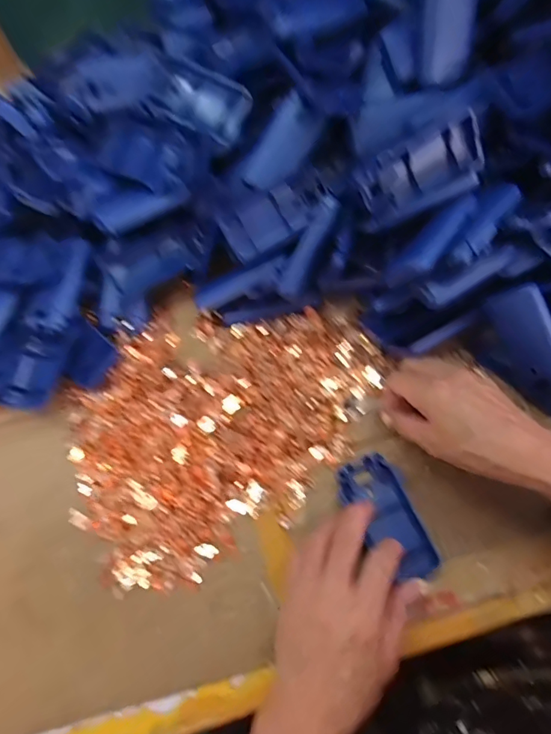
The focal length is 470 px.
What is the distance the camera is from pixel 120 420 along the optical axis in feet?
1.314

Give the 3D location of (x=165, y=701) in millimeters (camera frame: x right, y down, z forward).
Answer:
(-77, 235, 329)

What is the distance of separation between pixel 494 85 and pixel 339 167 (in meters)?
0.135

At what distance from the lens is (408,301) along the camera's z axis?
1.306 ft

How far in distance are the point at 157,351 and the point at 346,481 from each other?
0.670 ft

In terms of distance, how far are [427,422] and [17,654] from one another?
34.6cm

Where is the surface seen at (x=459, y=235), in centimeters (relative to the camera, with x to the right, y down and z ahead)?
(13.8, -9.9, 35.0)

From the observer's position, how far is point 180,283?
18.00 inches

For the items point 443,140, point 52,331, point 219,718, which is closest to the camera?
point 219,718

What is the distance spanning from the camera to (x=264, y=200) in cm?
39.4

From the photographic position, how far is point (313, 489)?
0.375m

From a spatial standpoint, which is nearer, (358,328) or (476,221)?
(476,221)

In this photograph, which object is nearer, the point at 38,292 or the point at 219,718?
the point at 219,718

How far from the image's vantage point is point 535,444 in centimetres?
31.1

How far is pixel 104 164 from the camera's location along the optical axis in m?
0.416

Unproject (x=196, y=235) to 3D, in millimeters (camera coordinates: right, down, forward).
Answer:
(-75, -125, 442)

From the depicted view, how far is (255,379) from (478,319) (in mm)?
199

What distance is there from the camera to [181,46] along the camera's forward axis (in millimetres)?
419

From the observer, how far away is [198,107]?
16.11 inches

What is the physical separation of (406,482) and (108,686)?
0.864ft

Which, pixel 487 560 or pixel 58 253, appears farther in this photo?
pixel 58 253

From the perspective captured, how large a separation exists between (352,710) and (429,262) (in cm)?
29.7

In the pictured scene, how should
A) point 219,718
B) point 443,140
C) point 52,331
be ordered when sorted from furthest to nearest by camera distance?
point 52,331, point 443,140, point 219,718
